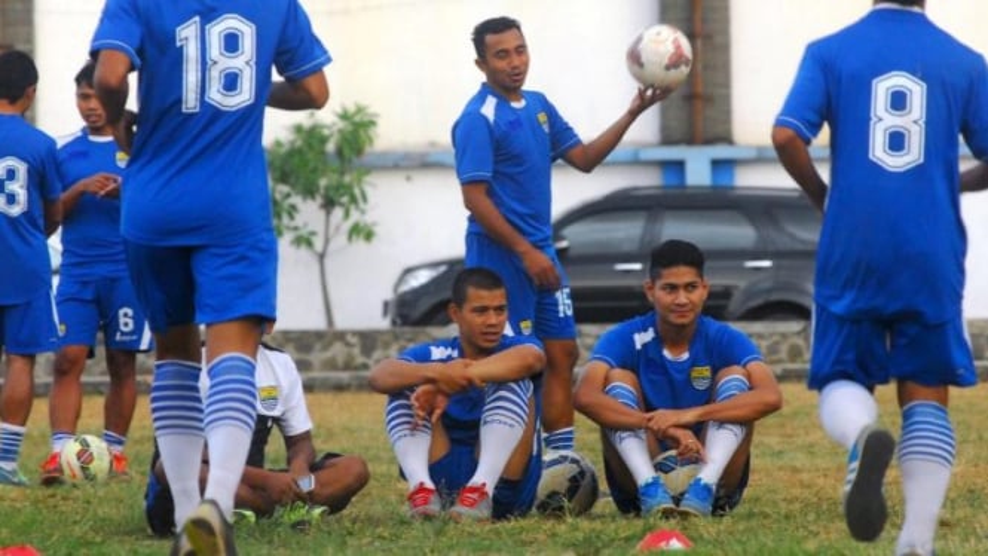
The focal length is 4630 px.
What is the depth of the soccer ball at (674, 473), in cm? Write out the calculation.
Opposite edges: (656, 457), (690, 482)
Physical size ≈ 16.5 cm
Size in the image = √((690 − 656)² + (482 − 457)²) = 42 px
Depth = focal length × physical size ÷ size in the image = 4630 × 16.5 ÷ 42 = 1818.9 cm
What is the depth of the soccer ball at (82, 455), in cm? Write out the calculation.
Opposite edges: (60, 458), (111, 458)
Physical size ≈ 25.0 cm
Size in the image = 111 − 60 = 51 px
Depth = focal length × physical size ÷ size in the image = 4630 × 25.0 ÷ 51 = 2269.6 cm
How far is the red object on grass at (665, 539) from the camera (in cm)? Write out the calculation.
Opposite edges: (637, 545), (692, 544)
Physical size ≈ 17.9 cm
Size in the image = √((692 − 637)² + (545 − 544)²) = 55 px
Depth = focal length × physical size ÷ size in the image = 4630 × 17.9 ÷ 55 = 1506.9 cm
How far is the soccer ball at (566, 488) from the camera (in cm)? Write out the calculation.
Opposite edges: (537, 488), (599, 488)
Physical size ≈ 24.8 cm
Size in the image = 599 − 537 = 62 px
Depth = focal length × physical size ÷ size in the image = 4630 × 24.8 ÷ 62 = 1852.0 cm
